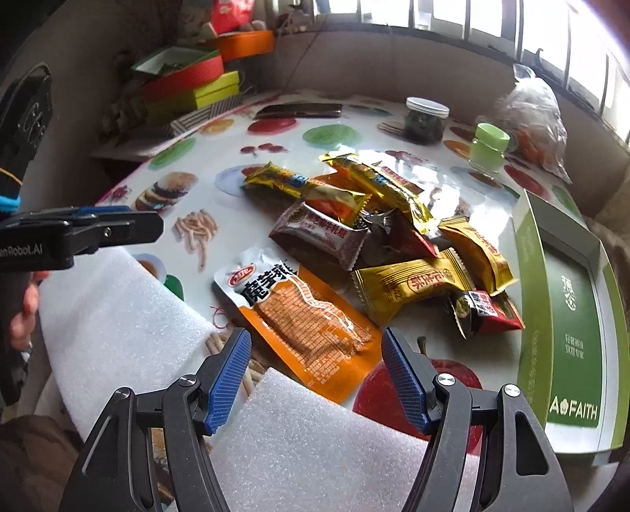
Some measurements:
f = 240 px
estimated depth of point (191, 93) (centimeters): 38.4
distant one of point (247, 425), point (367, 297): point (367, 297)
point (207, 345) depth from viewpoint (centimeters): 13.6
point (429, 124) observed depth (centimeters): 29.3
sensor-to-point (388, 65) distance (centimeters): 43.5
